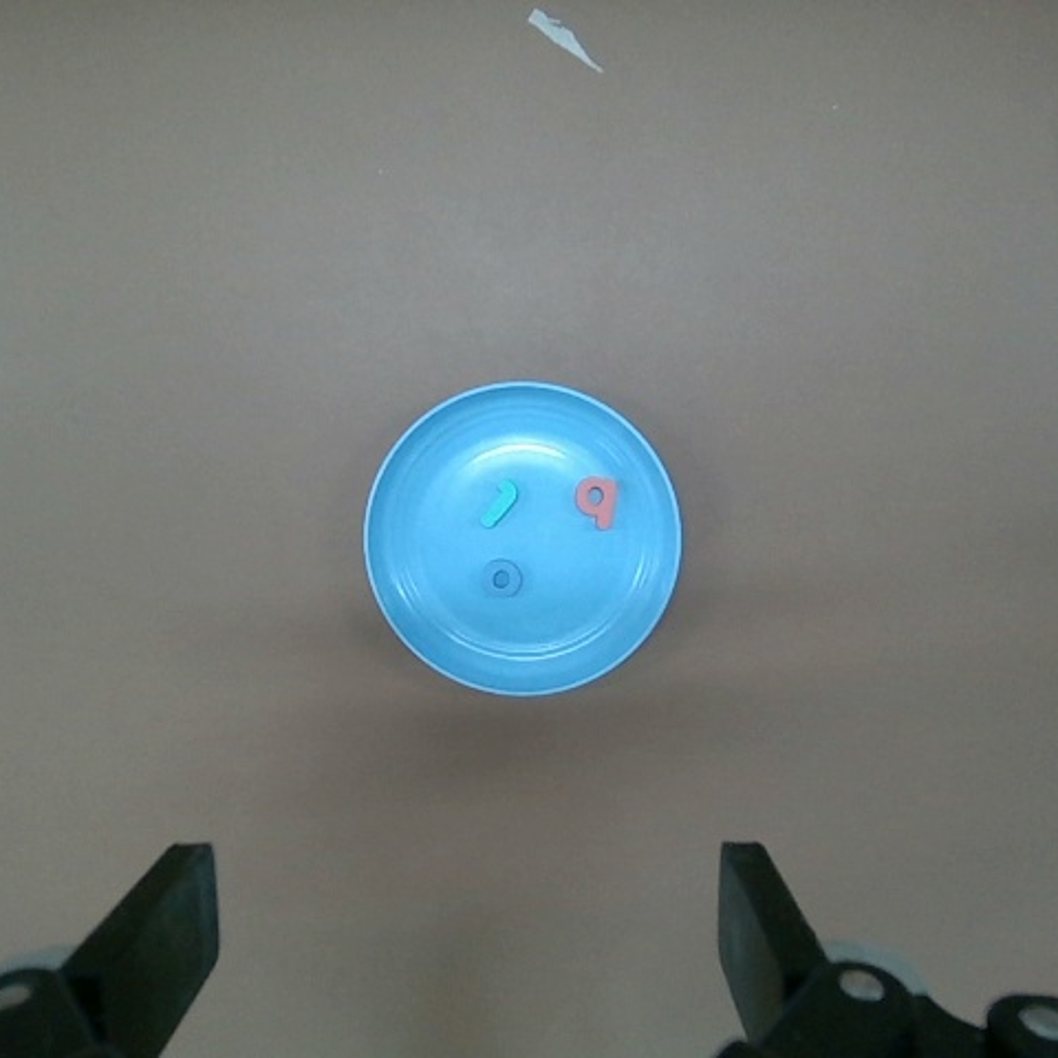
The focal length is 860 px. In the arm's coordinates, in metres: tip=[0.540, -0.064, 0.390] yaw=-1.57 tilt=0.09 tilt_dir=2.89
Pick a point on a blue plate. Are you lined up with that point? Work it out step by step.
Blue plate: at (521, 512)
Where the gripper would land: (522, 532)
Offset right in the image ≈ -0.001 m
Offset up in the image ≈ 0.013 m
Image right, in the arm's axes = (cos(yaw), sin(yaw)) = (cos(-1.57), sin(-1.57)) = (0.001, -1.000)
Image up, in the arm's axes = (-sin(yaw), cos(yaw)) = (1.000, 0.001)
Move = offset right * image right + offset up * image up = -0.001 * (0.001, -1.000) + 0.013 * (1.000, 0.001) = (0.013, 0.001) m
Goal = tip + move = (0.540, -0.064) + (0.013, 0.001) = (0.553, -0.063) m
Length of the move = sqrt(0.013^2 + 0.001^2) = 0.013 m
Lined up (within 0.02 m)? 0.013 < 0.02, so yes
